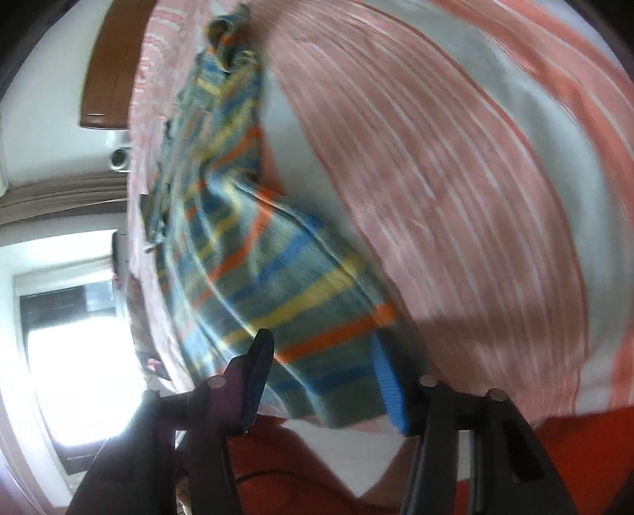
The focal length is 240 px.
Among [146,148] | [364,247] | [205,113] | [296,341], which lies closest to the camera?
[364,247]

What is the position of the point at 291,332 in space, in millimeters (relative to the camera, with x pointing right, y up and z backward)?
(-16, -35, -140)

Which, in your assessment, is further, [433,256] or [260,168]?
[260,168]

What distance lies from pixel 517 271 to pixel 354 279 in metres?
0.072

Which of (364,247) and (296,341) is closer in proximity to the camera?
(364,247)

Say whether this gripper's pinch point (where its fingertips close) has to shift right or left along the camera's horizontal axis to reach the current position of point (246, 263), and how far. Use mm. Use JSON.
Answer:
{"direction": "left", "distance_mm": 50}

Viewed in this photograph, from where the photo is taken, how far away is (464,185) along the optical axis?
0.253 feet

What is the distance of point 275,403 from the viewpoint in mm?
163

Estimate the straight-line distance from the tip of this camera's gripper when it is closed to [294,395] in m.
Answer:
0.055

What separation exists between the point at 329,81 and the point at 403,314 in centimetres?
12.9

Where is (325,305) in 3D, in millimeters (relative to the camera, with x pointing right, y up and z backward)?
(3, -17, -125)

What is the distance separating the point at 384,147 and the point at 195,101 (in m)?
0.279

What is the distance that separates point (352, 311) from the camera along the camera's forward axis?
0.384 feet

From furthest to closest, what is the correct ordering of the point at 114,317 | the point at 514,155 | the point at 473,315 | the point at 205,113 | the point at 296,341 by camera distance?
the point at 114,317 → the point at 205,113 → the point at 296,341 → the point at 473,315 → the point at 514,155

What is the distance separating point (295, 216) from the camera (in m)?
0.126

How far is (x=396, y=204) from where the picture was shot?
0.315ft

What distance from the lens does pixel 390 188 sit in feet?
0.314

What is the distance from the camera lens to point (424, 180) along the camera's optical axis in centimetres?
8.7

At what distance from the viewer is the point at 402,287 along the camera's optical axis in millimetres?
104

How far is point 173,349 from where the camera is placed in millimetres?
388

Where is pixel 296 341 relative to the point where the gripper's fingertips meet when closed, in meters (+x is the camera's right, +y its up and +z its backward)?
(-0.014, -0.003, -0.008)

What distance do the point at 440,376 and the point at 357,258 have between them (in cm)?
7.1

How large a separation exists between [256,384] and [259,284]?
0.256 ft

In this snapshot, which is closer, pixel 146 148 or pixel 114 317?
pixel 146 148

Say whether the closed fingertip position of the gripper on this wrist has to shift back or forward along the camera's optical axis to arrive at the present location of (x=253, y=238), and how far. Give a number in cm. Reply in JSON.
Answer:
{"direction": "forward", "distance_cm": 2.4}

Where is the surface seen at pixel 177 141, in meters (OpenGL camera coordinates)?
(-0.201, 0.187, -0.268)
